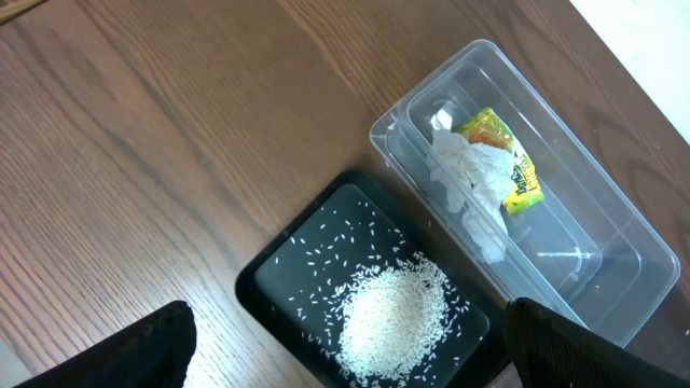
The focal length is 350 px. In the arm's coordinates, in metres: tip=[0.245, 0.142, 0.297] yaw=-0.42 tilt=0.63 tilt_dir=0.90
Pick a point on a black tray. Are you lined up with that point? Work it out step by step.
Black tray: pixel (278, 281)
Going straight down, the gripper lands at: (296, 265)
Error right in the image ≈ -0.019 m
Error up in the image ≈ -0.018 m
Image right, in the arm's axes = (cos(yaw), sin(yaw)) = (cos(-0.42), sin(-0.42)) = (0.913, -0.408)
Image up, in the arm's axes = (-sin(yaw), cos(yaw)) = (0.408, 0.913)
Move = error right × image right + error up × image up = -0.019 × (0.913, -0.408) + (-0.018) × (0.408, 0.913) = (-0.025, -0.009) m
Goal = tip + move = (0.245, 0.142) + (-0.025, -0.009) = (0.220, 0.133) m
Length of the move = √((-0.025)² + (-0.009)²) = 0.027 m
Lined up (within 0.02 m)? 0.027 ≥ 0.02, so no
